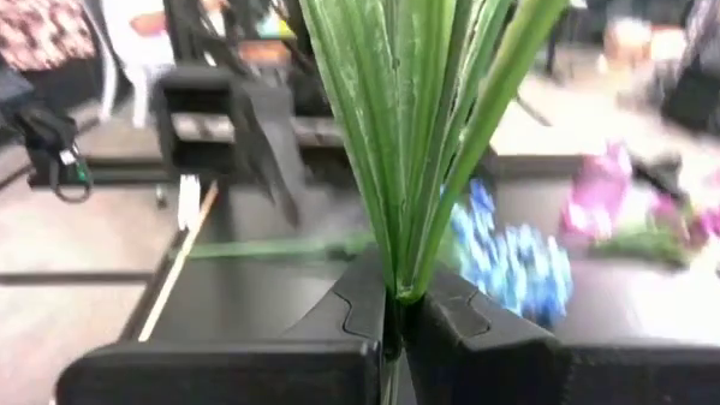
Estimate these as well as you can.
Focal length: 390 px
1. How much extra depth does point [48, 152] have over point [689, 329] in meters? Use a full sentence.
Along the viewing axis, point [48, 152] lies beyond point [689, 329] by 0.173 meters.
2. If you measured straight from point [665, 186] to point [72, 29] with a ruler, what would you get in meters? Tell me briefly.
Going straight from point [665, 186] to point [72, 29] covers 3.621 meters.
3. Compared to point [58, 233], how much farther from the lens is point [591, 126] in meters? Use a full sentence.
Subtracting the depth of point [58, 233] from that of point [591, 126] gives 1.361 meters.
